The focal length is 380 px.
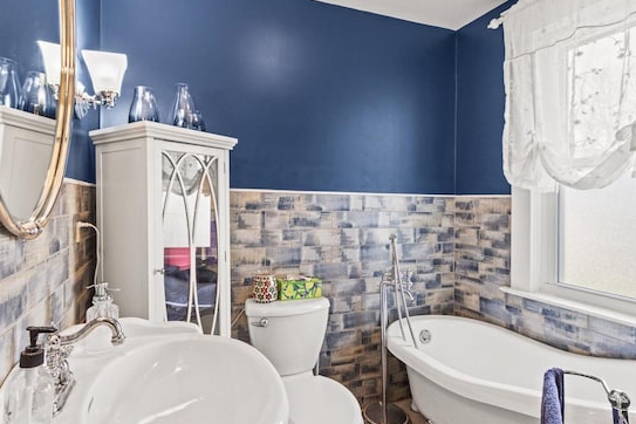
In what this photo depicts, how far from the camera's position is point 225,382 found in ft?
3.49

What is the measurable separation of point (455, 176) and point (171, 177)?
1913 mm

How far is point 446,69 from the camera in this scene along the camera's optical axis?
265 centimetres

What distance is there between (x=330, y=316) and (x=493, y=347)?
951 millimetres

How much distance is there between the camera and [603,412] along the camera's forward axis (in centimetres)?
128

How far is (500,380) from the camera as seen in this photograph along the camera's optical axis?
216 cm

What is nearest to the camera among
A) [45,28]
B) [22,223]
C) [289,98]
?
[22,223]

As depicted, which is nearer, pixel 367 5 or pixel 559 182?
pixel 559 182

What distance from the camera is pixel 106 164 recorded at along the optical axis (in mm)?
1649

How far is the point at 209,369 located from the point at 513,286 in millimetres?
1841

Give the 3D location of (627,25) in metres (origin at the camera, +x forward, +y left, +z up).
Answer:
(1.59, -1.29, 0.78)

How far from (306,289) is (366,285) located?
1.54 ft

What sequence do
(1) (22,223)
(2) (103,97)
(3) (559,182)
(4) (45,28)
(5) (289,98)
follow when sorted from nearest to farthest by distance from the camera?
(1) (22,223) → (4) (45,28) → (2) (103,97) → (3) (559,182) → (5) (289,98)

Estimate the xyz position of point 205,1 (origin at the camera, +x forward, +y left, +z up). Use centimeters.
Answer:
(205, 61, 115)

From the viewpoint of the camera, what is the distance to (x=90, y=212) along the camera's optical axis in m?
1.63

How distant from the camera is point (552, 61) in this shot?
1940 millimetres

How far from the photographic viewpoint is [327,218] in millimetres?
2329

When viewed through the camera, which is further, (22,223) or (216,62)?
(216,62)

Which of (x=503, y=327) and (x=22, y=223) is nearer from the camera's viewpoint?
(x=22, y=223)

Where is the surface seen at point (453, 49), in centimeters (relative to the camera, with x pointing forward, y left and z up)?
(267, -96, 114)

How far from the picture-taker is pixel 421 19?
2.51 metres

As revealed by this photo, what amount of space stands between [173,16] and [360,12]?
1138 millimetres

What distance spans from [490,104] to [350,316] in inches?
62.6
